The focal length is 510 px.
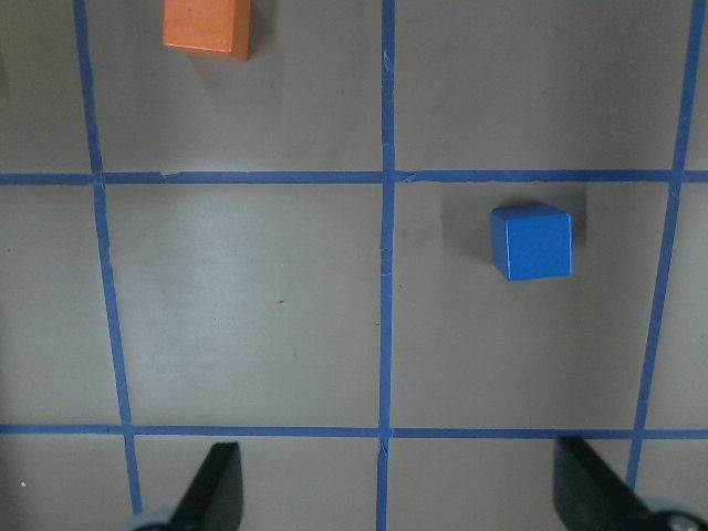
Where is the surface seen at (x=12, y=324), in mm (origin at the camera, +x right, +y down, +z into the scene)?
(-314, 53, 468)

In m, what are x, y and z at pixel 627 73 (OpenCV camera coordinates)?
(0.214, -0.152, 0.402)

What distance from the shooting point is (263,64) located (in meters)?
0.407

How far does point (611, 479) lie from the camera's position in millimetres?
119

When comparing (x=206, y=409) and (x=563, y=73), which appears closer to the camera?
(x=563, y=73)

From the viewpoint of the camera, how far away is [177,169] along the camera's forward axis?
16.93 inches

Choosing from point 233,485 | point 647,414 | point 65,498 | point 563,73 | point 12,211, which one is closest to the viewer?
point 233,485

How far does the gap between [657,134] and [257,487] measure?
1.579 feet

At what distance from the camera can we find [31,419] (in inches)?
19.40

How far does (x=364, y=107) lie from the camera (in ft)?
1.357

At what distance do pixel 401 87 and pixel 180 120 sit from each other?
18.1cm

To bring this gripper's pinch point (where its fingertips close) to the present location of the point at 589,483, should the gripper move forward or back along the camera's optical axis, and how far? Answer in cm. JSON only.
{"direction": "back", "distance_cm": 3.8}

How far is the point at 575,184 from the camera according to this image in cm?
42.6

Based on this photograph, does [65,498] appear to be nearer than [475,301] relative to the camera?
No

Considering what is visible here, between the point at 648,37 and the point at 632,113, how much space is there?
0.187 ft

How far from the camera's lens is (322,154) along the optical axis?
1.392ft

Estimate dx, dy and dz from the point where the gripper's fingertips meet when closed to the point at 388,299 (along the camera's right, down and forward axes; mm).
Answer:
(17, -29, 295)

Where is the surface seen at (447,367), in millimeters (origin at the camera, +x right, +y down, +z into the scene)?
(84, 92, 471)

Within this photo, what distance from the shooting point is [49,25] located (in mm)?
404

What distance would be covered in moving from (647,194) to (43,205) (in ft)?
1.678

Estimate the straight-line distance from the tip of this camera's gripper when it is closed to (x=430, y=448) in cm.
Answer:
35.8

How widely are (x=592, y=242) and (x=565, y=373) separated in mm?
123

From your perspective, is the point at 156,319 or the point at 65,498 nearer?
the point at 156,319

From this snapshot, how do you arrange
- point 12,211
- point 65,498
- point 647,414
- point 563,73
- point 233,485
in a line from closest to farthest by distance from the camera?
point 233,485 < point 563,73 < point 12,211 < point 647,414 < point 65,498

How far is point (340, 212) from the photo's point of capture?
437 millimetres

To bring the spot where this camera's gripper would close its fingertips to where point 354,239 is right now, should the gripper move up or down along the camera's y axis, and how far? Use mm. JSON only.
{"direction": "up", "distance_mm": 82}

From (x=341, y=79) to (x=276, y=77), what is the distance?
0.171 ft
